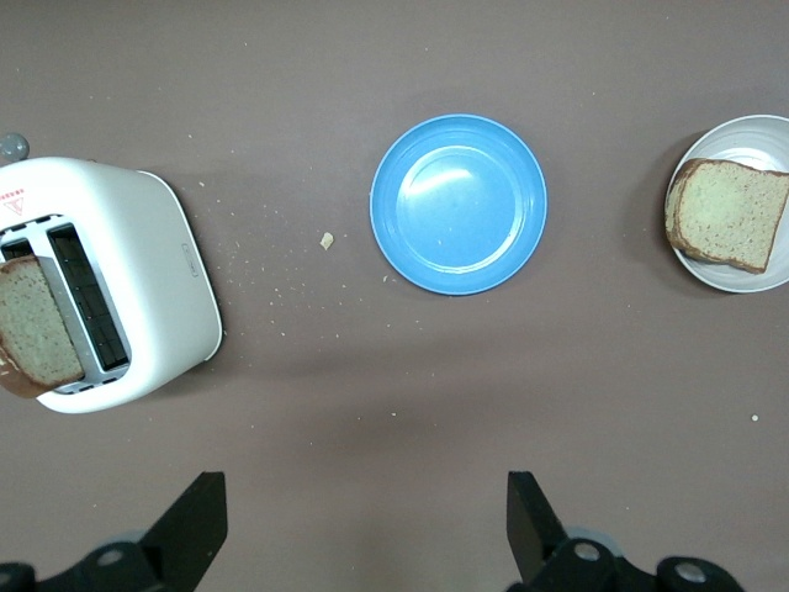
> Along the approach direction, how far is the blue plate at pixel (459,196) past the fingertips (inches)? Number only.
15.5
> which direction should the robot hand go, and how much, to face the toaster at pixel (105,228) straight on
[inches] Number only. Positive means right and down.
(-9.4, -4.0)
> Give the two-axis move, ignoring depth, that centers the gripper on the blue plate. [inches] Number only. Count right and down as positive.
(3.1, -5.8)
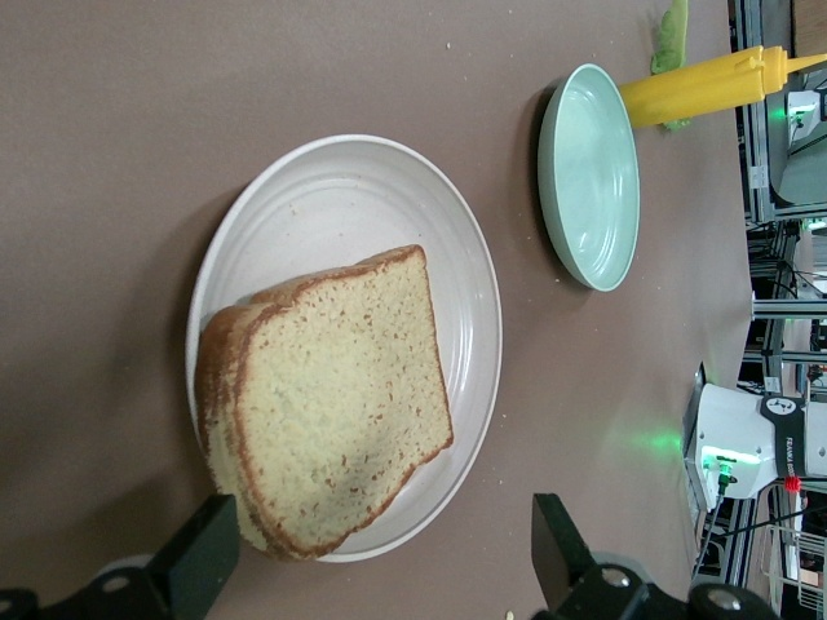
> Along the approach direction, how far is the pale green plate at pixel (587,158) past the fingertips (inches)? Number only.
12.9
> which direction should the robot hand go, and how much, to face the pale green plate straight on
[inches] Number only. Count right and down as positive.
(6.7, -7.3)
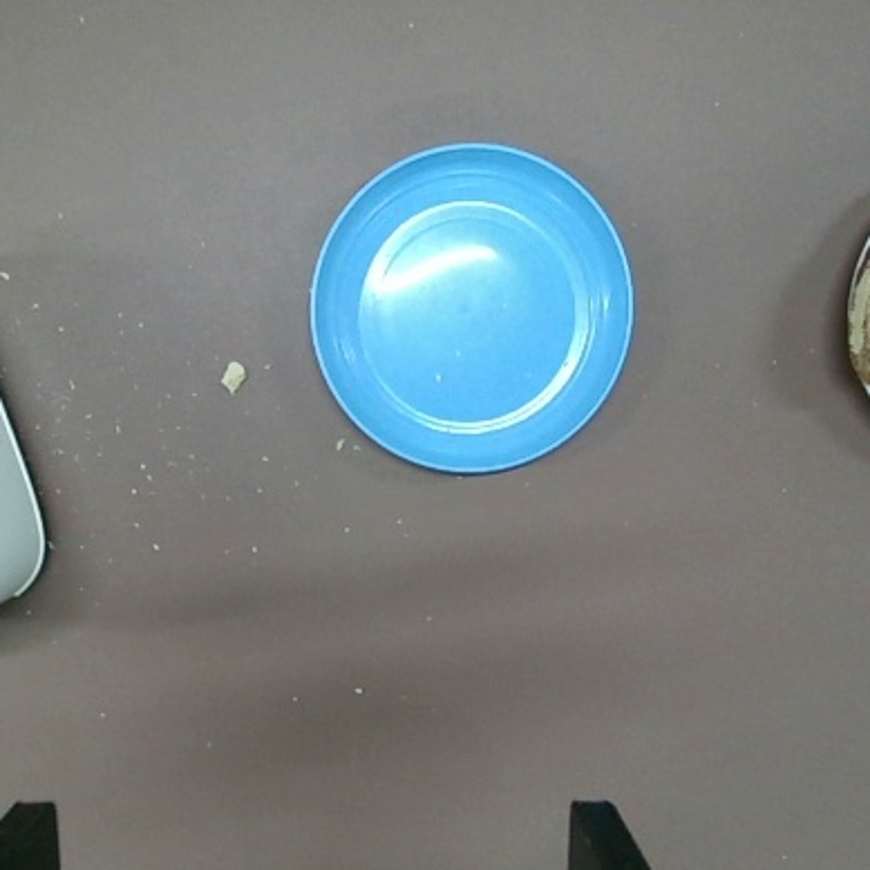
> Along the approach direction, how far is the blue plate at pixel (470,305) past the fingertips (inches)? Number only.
15.5
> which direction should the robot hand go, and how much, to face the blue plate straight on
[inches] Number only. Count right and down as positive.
(2.8, -5.7)
